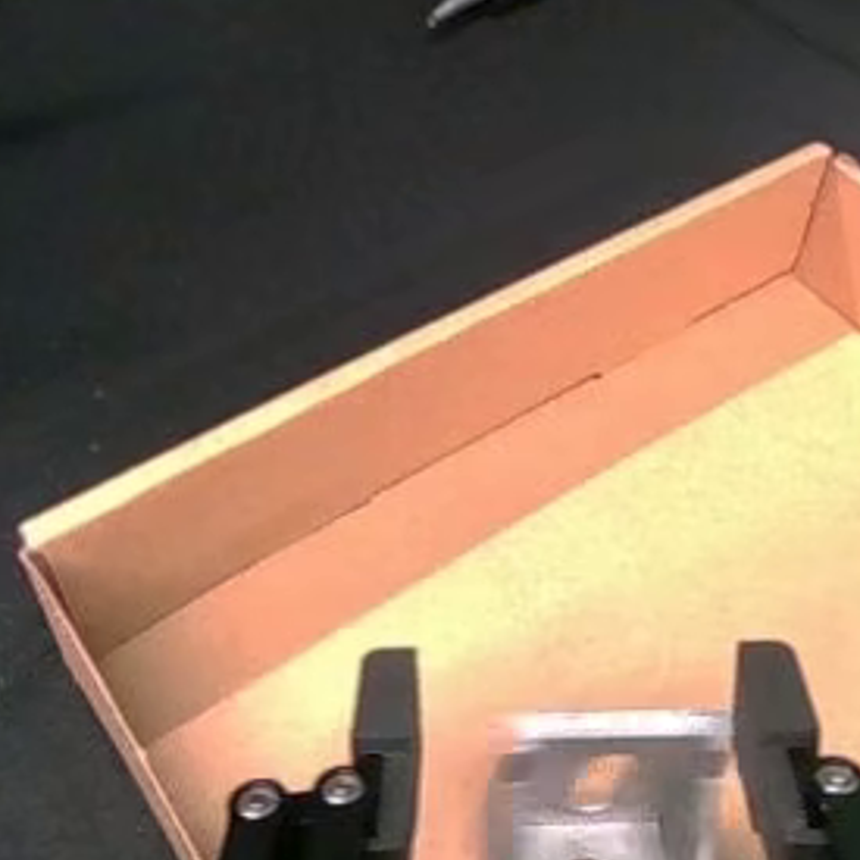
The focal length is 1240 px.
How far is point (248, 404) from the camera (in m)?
0.28
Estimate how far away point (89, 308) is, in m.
0.30
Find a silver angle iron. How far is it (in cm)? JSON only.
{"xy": [592, 849], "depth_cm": 20.8}
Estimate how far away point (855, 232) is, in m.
0.30
